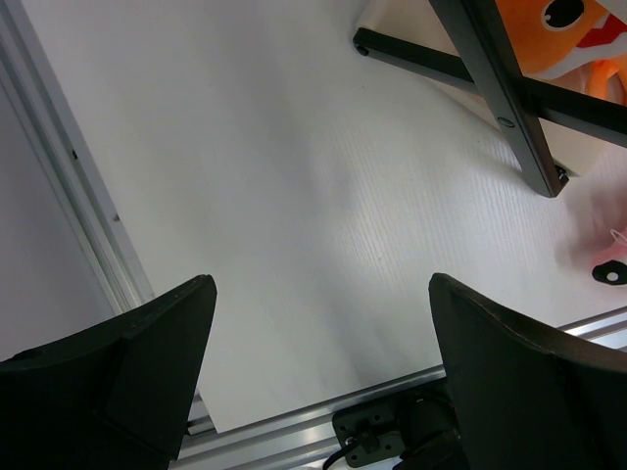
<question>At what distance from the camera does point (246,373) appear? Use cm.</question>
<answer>41.8 cm</answer>
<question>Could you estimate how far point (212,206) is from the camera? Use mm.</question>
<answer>380 mm</answer>
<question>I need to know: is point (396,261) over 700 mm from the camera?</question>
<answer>no</answer>
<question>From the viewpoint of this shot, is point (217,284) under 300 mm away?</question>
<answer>no</answer>
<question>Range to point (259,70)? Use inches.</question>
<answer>13.9 in</answer>
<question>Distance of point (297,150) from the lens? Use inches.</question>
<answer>14.5 in</answer>
